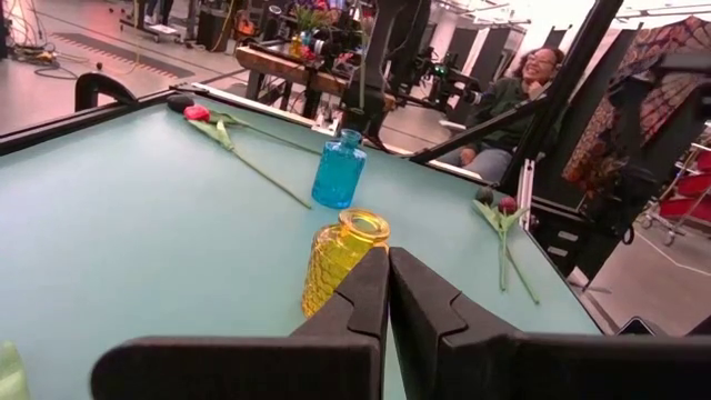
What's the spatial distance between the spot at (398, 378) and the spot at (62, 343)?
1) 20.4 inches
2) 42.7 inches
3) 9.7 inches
3
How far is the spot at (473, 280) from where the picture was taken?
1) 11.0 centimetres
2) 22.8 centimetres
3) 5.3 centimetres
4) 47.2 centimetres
4
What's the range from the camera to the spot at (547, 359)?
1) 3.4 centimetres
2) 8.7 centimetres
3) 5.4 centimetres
1
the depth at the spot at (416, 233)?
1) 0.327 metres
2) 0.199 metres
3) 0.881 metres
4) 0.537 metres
4
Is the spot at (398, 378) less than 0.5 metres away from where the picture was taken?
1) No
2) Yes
2
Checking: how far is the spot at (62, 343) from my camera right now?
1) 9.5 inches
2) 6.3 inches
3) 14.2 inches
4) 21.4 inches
1
